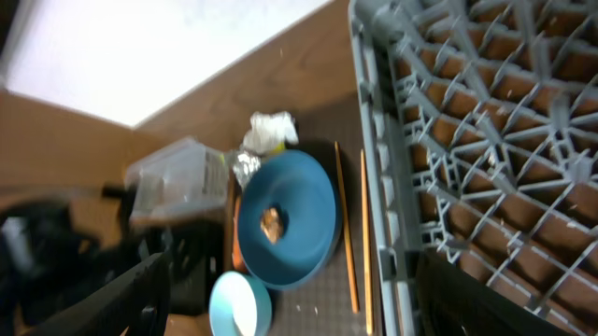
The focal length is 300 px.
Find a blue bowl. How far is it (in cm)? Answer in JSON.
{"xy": [290, 186], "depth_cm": 51.4}
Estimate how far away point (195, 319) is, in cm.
61.6
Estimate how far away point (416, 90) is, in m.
0.356
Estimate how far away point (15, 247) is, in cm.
27.7
